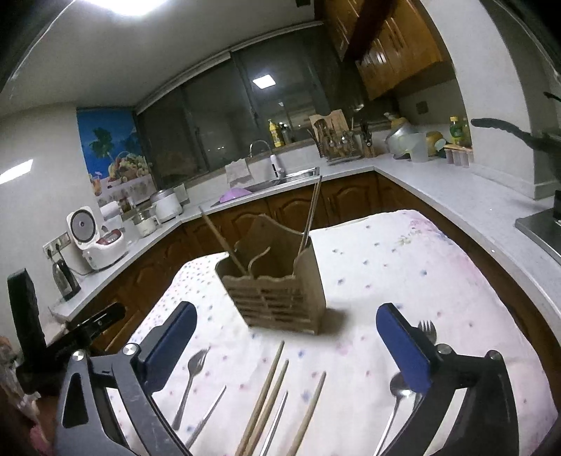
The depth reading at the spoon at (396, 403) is 0.17 meters.
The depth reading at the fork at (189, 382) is 0.28 meters.
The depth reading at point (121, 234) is 1.09 meters.
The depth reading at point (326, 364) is 0.26 meters.
